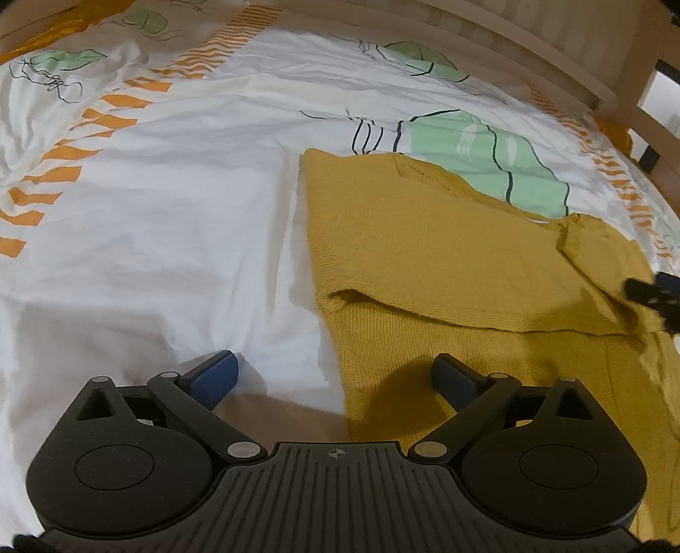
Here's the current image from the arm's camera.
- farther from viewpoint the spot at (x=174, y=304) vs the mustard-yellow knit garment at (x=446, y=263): The mustard-yellow knit garment at (x=446, y=263)
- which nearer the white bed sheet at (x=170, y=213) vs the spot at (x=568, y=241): The white bed sheet at (x=170, y=213)
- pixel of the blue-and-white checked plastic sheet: No blue-and-white checked plastic sheet in this image
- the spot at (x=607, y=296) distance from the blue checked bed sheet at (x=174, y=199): Blue checked bed sheet not found
